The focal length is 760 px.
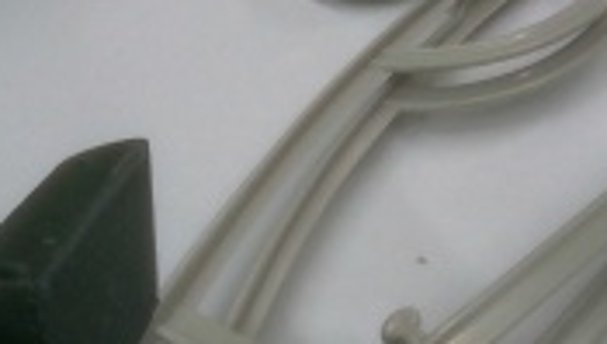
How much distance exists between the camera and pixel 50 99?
27.3 cm

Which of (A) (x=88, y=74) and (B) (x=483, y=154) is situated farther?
(A) (x=88, y=74)

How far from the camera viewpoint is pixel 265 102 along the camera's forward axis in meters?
0.258

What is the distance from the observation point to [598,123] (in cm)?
23.2

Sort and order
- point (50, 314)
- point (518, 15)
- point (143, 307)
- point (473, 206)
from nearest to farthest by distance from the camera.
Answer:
point (50, 314), point (143, 307), point (473, 206), point (518, 15)

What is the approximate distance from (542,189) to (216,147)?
10.4 centimetres

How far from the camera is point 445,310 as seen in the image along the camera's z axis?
0.670 ft

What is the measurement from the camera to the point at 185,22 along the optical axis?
0.941ft

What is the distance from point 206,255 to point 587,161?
11.6 cm

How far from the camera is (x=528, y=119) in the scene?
0.775 ft

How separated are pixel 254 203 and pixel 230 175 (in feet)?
0.085

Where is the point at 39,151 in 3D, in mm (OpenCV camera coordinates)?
(-90, -7, 260)

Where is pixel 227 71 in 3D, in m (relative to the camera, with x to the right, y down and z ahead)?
(-0.027, -0.036, 0.268)

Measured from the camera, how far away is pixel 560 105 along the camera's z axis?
0.237 m

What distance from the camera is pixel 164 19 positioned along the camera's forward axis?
11.39 inches

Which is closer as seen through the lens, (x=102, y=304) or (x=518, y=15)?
(x=102, y=304)
